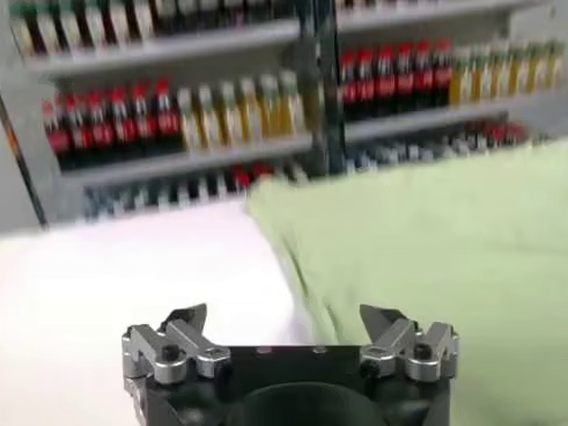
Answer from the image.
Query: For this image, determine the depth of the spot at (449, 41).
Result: I'd say 1.344 m.
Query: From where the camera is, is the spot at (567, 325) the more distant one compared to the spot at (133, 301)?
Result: no
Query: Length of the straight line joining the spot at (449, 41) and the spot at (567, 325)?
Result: I'd say 1.308 m.
